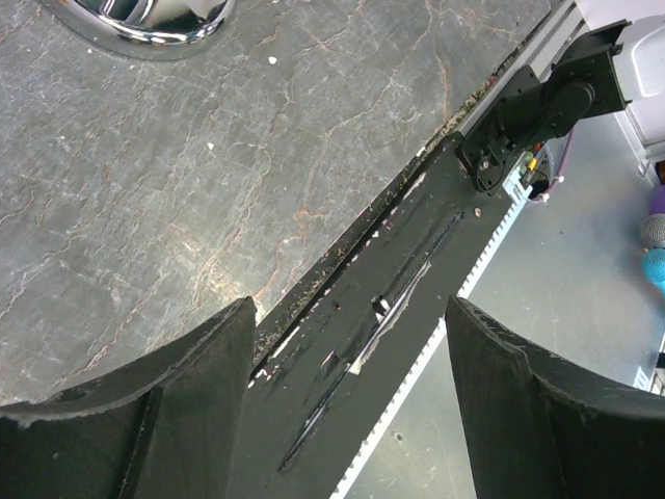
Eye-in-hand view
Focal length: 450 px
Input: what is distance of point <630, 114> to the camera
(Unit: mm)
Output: 714 millimeters.
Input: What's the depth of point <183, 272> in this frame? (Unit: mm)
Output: 325 millimeters.
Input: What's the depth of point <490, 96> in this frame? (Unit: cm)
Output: 53.3 centimeters.
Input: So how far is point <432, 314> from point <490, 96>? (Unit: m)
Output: 0.282 meters.
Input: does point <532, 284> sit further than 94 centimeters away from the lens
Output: No.
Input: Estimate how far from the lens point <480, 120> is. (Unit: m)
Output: 0.509 meters.
